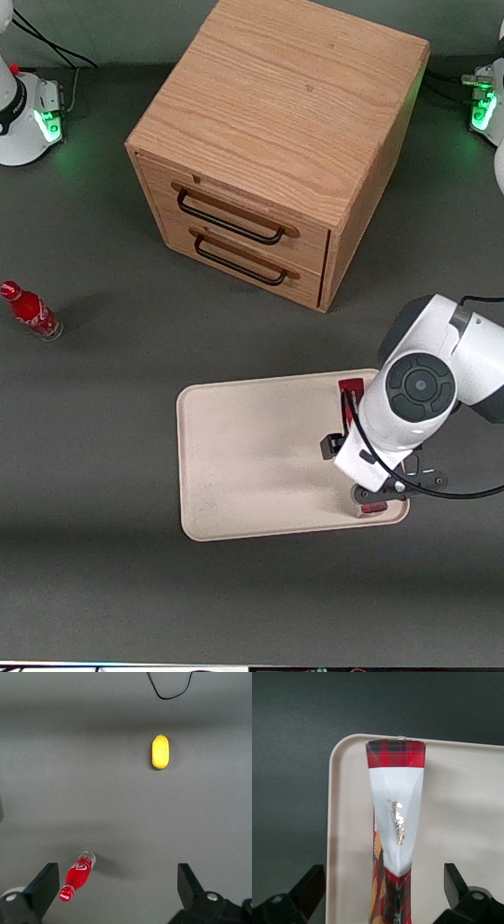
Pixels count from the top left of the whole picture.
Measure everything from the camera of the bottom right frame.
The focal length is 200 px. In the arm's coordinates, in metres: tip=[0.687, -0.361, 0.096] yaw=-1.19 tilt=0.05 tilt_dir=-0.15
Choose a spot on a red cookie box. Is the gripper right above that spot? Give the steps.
Red cookie box: pixel (395, 809)
Going straight down, the gripper lands at: (382, 866)
Offset right in the image ≈ 0.011 m
Offset up in the image ≈ 0.052 m
Image right, in the arm's axes = (cos(yaw), sin(yaw)) = (cos(-1.19), sin(-1.19)) = (0.372, -0.928)
Image up, in the arm's axes = (-sin(yaw), cos(yaw)) = (0.928, 0.372)
Move = offset right * image right + offset up * image up = 0.011 * (0.372, -0.928) + 0.052 * (0.928, 0.372) = (0.052, 0.009) m
Target = tip + move = (0.687, -0.361) + (0.052, 0.009) = (0.739, -0.352) m
Length of the move = sqrt(0.052^2 + 0.009^2) = 0.053 m
Lined up (within 0.02 m)? 0.053 >= 0.02, so no
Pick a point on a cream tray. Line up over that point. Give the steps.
Cream tray: pixel (490, 829)
Going straight down, the gripper lands at: (382, 866)
Offset right in the image ≈ 0.131 m
Offset up in the image ≈ 0.005 m
Image right, in the arm's axes = (cos(yaw), sin(yaw)) = (cos(-1.19), sin(-1.19)) = (0.372, -0.928)
Image up, in the arm's axes = (-sin(yaw), cos(yaw)) = (0.928, 0.372)
Move = offset right * image right + offset up * image up = 0.131 * (0.372, -0.928) + 0.005 * (0.928, 0.372) = (0.053, -0.120) m
Target = tip + move = (0.687, -0.361) + (0.053, -0.120) = (0.740, -0.481) m
Length of the move = sqrt(0.053^2 + (-0.120)^2) = 0.131 m
Lined up already (within 0.02 m)? 0.131 >= 0.02, so no
